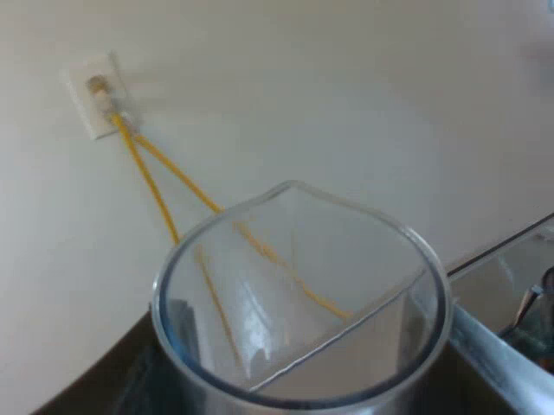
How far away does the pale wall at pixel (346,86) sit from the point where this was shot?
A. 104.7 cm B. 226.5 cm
A. 104.7 cm
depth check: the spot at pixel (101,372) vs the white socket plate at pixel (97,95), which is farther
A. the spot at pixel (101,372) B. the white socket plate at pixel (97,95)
B. the white socket plate at pixel (97,95)
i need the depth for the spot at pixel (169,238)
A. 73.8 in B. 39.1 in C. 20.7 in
B. 39.1 in
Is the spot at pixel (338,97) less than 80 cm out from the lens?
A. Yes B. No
B. No
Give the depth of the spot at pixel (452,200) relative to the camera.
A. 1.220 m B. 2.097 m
A. 1.220 m
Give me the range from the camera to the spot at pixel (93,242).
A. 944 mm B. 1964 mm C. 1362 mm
A. 944 mm
